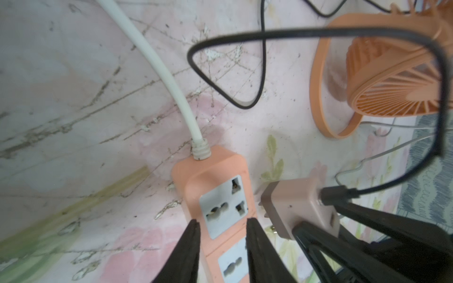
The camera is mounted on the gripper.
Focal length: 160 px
Operator: what's the in-plane offset to the orange desk fan from the tool tip's line
No need to be exact. Don't use digits.
Robot: right sixteen centimetres; up seven centimetres
Operator: If the hand keeps moving straight where it points, how far until the fingertips are level with the orange desk fan? No need to be exact. Don't use digits.
Robot: nine centimetres
Operator: how far till the fingertips are even with the plug at pixel x=291, y=203
No need to be exact. Don't use digits.
Robot: two centimetres
Operator: Is the gripper lined up with the plug at pixel x=291, y=203 to within 2.7 centimetres? Yes or no?
Robot: no
